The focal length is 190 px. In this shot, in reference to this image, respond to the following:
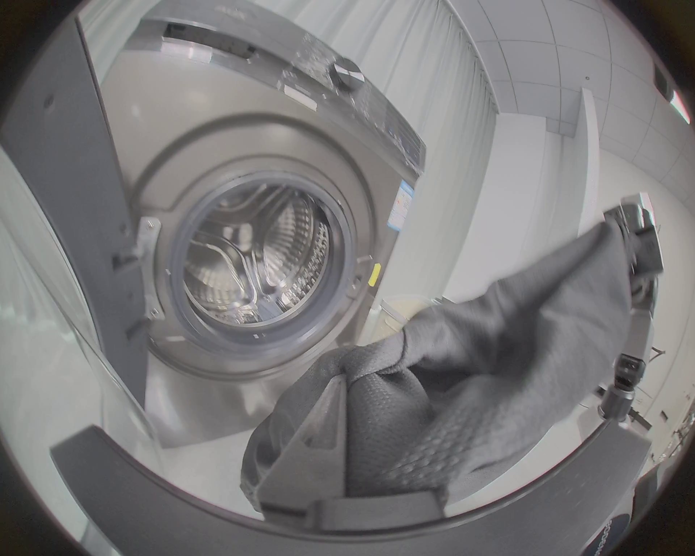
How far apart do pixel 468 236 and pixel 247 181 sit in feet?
8.930

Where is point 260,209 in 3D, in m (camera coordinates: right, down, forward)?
(-0.241, -0.189, 0.478)

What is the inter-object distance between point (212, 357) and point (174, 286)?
146mm

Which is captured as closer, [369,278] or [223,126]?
[223,126]

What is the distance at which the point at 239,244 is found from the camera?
0.482 m

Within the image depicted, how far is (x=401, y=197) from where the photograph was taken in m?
0.409

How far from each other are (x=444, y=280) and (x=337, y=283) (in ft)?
7.614

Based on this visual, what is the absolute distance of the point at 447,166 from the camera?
135.9 centimetres

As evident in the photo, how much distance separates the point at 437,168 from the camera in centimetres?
127.6

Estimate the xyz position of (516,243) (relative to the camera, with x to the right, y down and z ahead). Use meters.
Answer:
(2.091, -0.413, 1.823)

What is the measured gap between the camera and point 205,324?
0.261 m

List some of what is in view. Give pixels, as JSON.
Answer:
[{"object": "garment", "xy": [464, 377]}]

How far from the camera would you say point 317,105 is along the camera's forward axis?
0.200m

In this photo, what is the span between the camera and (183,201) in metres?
0.165

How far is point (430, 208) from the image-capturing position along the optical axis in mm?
1417

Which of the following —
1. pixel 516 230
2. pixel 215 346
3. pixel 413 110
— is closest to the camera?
pixel 215 346

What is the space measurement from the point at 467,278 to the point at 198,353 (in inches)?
107.09

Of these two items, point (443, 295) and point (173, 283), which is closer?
point (173, 283)
